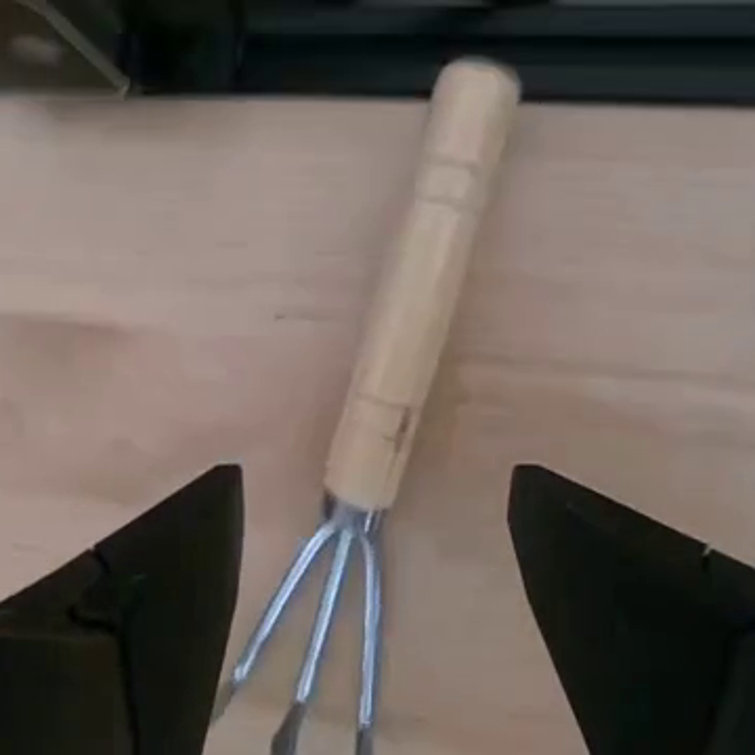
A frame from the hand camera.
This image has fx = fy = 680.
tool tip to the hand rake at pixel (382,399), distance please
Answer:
roughly 4.3 centimeters
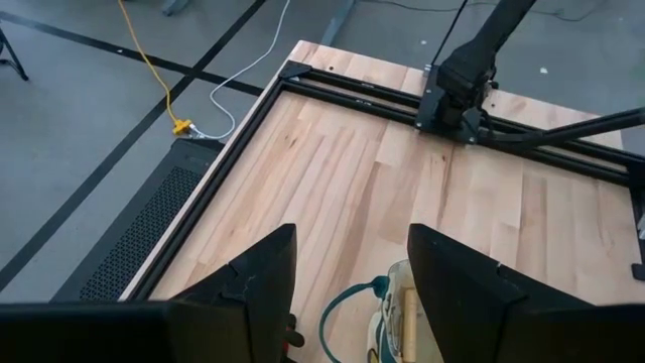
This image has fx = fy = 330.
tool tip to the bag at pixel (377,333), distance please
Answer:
roughly 30.5 centimeters
